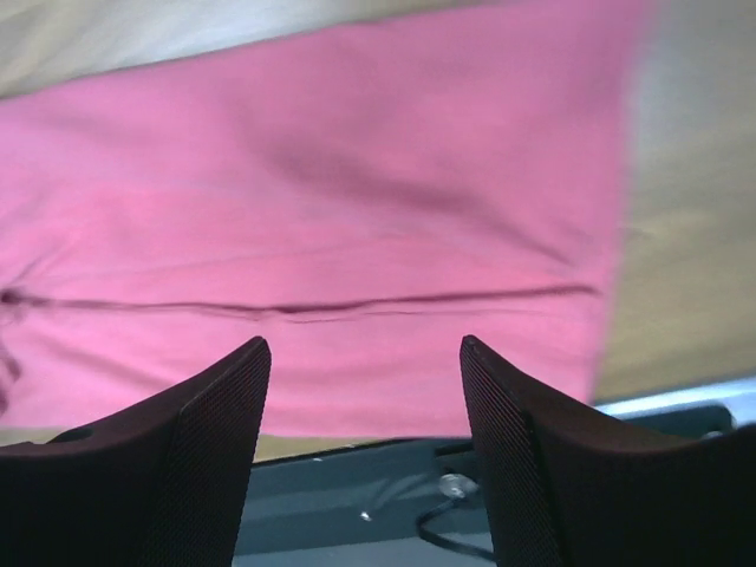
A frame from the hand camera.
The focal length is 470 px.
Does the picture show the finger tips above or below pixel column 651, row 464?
The finger tips appear above pixel column 651, row 464 in the picture.
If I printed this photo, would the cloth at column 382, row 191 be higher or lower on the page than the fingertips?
In the photo, the cloth at column 382, row 191 appears higher than the fingertips.
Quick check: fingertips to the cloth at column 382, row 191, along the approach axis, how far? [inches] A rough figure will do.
Something like 4 inches.
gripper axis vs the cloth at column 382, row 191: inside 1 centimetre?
No
